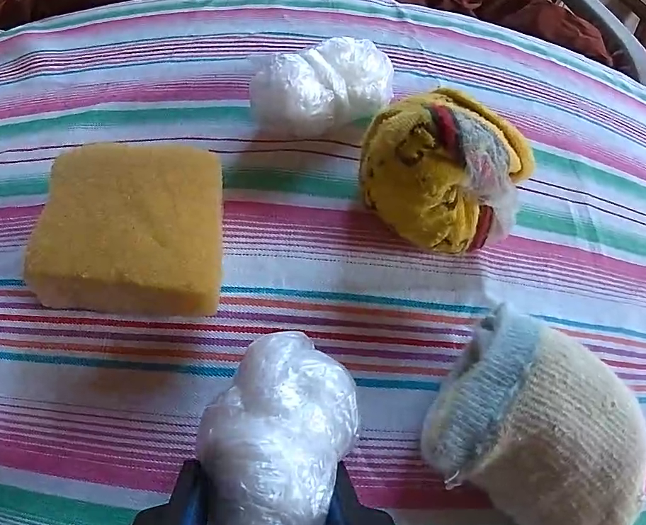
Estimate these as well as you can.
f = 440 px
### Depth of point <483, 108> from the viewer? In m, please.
0.155 metres

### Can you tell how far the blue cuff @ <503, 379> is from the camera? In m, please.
0.104 metres

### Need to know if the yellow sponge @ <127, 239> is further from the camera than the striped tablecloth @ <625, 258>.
no

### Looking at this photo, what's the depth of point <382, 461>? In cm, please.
12.3 centimetres

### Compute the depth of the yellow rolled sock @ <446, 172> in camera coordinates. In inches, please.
5.1 inches

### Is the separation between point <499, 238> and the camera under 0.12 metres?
no

